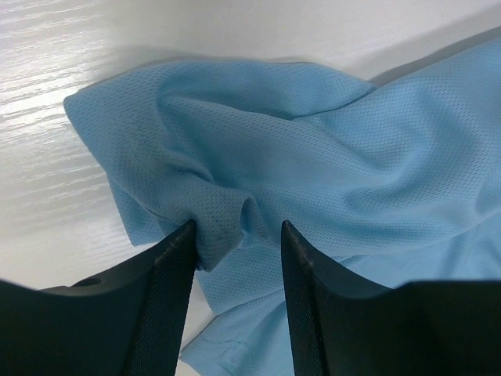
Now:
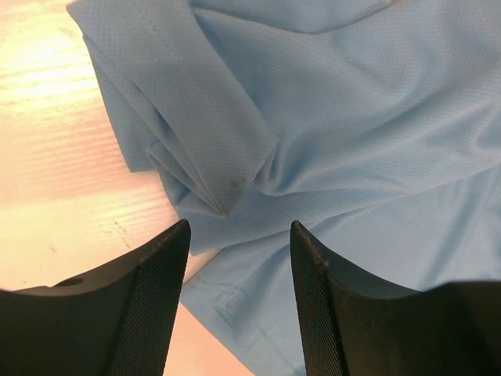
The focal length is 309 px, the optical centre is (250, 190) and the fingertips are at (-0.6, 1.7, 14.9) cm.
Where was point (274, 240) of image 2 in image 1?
[273, 297]
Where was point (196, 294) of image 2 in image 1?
[200, 354]
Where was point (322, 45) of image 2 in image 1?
[312, 126]
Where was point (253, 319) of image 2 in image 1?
[258, 373]
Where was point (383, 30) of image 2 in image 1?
[370, 114]
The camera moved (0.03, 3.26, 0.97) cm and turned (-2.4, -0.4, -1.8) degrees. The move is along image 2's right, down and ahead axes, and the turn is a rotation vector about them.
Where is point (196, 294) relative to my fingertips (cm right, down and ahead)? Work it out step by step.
Same point in image 1: (200, 354)
Lens distortion: small
With the camera's turn undone = (200, 354) rotated by (2.4, 0.4, 1.8) degrees = (198, 336)
Parallax in y = 336 - 294 = 42 px
Pixels from centre = 336 - 190 = 146 px
Depth = (focal length × move down - pixels from centre × move ahead) / parallax = (309 × 3.26 - 146 × 0.97) / 42 = (1007.34 - 141.62) / 42 = 865.72 / 42 = 20.6 cm
Right of the camera = (x - centre x) × depth / focal length = (196 - 250) × 20.6 / 309 = -3.6 cm
Down from the camera = (y - centre y) × depth / focal length = (294 - 190) × 20.6 / 309 = 6.9 cm
Offset = (right, down, depth) - fingertips = (-3.6, 6.9, 20.6) - (-0.6, 1.7, 14.9) = (-3.0, 5.2, 5.7) cm
Would closing now pinch that exact spot? no
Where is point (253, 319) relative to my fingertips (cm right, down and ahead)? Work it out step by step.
Same point in image 1: (258, 373)
Lens distortion: small
With the camera's turn undone = (258, 373) rotated by (2.4, 0.4, 1.8) degrees = (255, 356)
Parallax in y = 356 - 319 = 37 px
Pixels from centre = 356 - 190 = 166 px
Depth = (focal length × move down - pixels from centre × move ahead) / parallax = (309 × 3.26 - 166 × 0.97) / 37 = (1007.34 - 161.02) / 37 = 846.32 / 37 = 22.9 cm
Right of the camera = (x - centre x) × depth / focal length = (253 - 250) × 22.9 / 309 = 0.2 cm
Down from the camera = (y - centre y) × depth / focal length = (319 - 190) × 22.9 / 309 = 9.6 cm
Offset = (right, down, depth) - fingertips = (0.2, 9.6, 22.9) - (-0.6, 1.7, 14.9) = (0.8, 7.9, 8.0) cm
Would closing now pinch that exact spot? no
